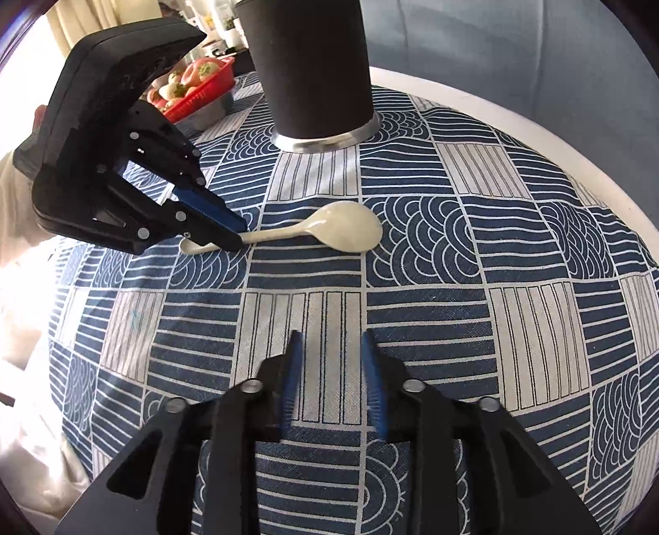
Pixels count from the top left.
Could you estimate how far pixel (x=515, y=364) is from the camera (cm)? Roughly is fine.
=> Close to 11 cm.
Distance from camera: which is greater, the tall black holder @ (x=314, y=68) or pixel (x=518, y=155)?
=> I'd go with pixel (x=518, y=155).
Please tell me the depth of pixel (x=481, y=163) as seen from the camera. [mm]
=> Around 185 mm.
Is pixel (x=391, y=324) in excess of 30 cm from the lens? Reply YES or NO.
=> NO
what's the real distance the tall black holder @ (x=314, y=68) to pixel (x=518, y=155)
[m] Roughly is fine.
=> They're about 0.20 m apart.
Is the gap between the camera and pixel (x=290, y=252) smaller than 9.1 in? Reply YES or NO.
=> YES
